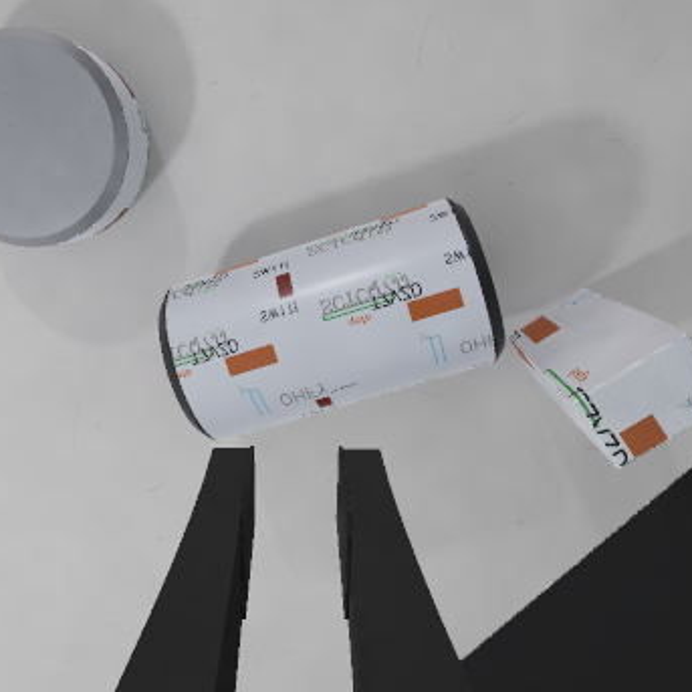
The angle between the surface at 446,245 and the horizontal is 35°.
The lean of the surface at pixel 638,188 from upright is 90°.
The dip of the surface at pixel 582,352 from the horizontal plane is 90°.
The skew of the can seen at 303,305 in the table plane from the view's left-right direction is 17°.
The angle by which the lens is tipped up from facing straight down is 12°.
